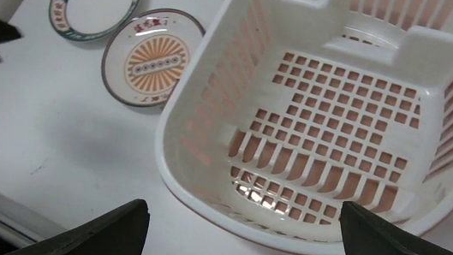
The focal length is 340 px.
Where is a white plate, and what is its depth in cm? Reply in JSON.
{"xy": [148, 55], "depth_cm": 61.3}
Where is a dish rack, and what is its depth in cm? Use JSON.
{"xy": [348, 80], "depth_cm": 51.7}
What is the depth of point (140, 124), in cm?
57.5
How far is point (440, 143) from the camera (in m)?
0.433
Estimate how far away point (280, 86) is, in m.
0.536
